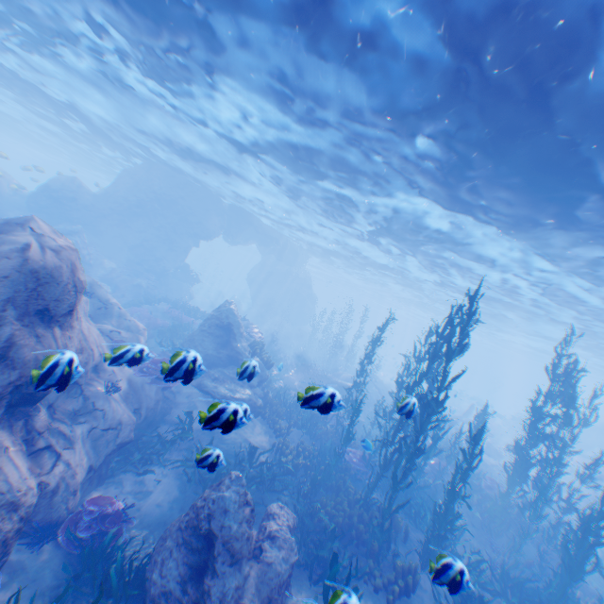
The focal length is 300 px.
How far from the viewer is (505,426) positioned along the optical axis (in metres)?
34.3

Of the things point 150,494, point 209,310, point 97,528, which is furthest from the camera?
point 209,310

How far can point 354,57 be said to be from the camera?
7.91 metres

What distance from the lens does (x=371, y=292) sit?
56.3 metres

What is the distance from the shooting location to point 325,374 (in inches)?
904

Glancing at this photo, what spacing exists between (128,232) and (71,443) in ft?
79.3

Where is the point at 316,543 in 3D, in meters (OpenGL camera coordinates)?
(0.41, -6.71, -8.41)

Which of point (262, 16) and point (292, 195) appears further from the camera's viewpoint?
point (292, 195)

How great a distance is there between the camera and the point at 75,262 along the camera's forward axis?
22.2 ft

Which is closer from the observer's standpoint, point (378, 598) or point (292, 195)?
point (378, 598)

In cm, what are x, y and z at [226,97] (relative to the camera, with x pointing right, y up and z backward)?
(-308, 828, -1223)

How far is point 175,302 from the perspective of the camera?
83.7 ft

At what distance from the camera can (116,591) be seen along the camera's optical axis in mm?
5355

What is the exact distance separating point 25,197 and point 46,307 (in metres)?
27.2

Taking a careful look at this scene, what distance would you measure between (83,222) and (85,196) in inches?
80.9

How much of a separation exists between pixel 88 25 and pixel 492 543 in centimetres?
2418

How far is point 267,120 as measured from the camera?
12633 millimetres

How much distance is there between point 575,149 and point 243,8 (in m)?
9.41

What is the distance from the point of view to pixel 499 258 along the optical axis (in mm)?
16875

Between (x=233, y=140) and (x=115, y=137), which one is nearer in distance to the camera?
(x=233, y=140)

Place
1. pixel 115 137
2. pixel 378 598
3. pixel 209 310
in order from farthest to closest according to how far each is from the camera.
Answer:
pixel 209 310, pixel 115 137, pixel 378 598

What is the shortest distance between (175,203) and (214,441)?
79.8 feet

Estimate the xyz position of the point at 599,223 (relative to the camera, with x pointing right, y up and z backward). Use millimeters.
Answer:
(10306, 2728, -10453)
